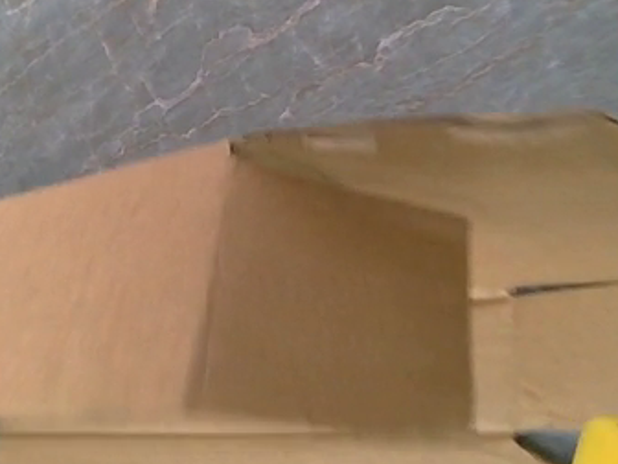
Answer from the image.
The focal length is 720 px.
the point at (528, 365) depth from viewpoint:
25.7 cm.
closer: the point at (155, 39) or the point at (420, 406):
The point at (420, 406).
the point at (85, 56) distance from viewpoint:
38.5 cm.
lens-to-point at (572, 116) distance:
9.9 cm.
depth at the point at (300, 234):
12.5 cm.
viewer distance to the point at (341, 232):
12.8 cm.
